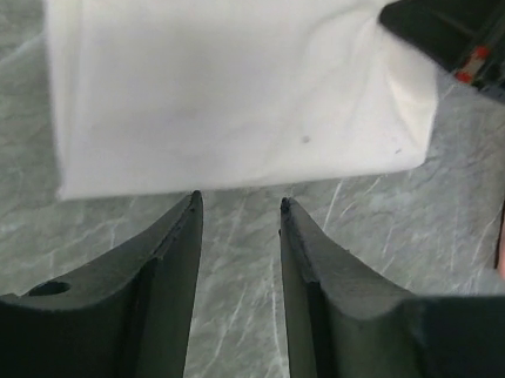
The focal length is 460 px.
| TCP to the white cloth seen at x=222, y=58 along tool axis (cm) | 12 |
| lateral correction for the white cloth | left |
